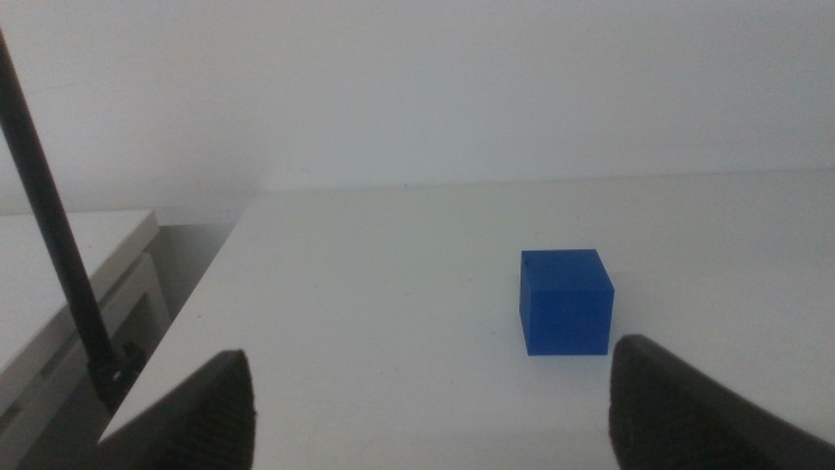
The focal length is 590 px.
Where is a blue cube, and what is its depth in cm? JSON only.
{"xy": [566, 298], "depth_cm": 36.4}
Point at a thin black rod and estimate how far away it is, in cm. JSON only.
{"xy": [21, 123], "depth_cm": 38.9}
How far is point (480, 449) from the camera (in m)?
0.32
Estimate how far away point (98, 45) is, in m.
0.59
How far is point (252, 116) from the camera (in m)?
0.62
